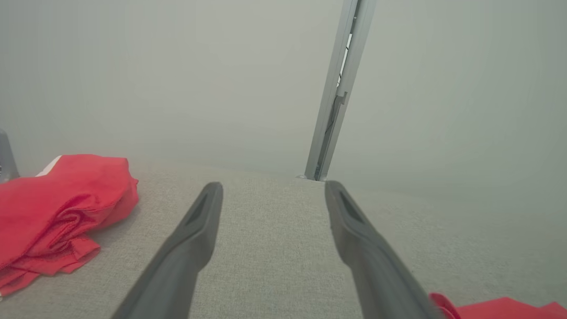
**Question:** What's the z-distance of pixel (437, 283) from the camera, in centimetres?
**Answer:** Estimated at 26.8 cm.

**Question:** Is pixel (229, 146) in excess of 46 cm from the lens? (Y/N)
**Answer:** Y

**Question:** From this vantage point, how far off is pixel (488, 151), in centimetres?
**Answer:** 73.4 cm or so.

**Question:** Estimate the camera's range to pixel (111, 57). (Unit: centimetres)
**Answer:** Its depth is about 64.9 cm.

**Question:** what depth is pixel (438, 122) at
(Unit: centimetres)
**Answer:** About 70.8 cm from the camera.

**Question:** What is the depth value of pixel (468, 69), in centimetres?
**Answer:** About 65.3 cm.

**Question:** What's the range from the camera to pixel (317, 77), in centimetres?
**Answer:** That's 66.3 cm.

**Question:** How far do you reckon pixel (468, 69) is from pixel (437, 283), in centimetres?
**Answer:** About 60.4 cm, straight-line.

